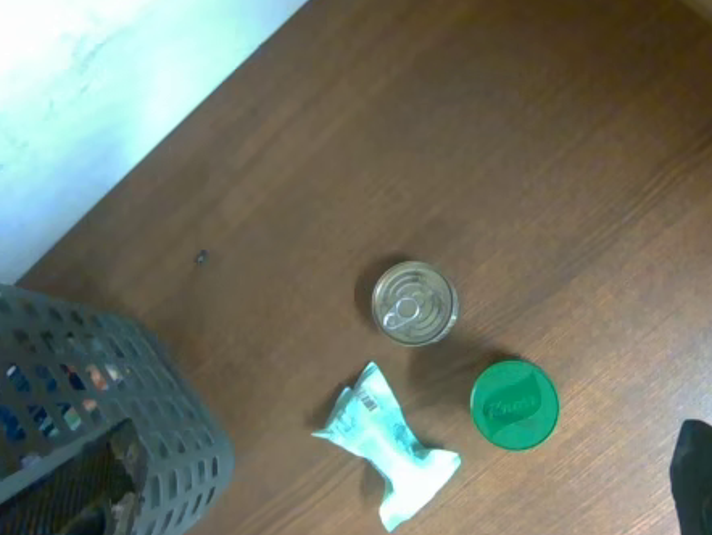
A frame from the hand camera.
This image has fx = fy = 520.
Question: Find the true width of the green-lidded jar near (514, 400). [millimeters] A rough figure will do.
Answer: The green-lidded jar near (514, 400): about 63 millimetres.

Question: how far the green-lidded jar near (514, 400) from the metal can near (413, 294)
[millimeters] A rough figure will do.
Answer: My estimate is 134 millimetres.

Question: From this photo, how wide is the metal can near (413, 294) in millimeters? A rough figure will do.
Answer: Close to 77 millimetres.

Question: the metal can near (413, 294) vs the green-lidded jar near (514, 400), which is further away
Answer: The metal can is farther.

